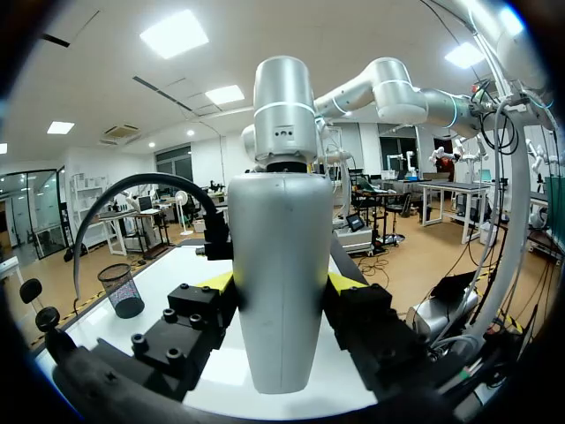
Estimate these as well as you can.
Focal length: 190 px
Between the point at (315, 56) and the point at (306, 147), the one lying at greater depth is the point at (315, 56).
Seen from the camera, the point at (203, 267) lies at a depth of 503mm.
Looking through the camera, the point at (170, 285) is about 388mm away.
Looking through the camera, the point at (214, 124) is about 4220mm away.
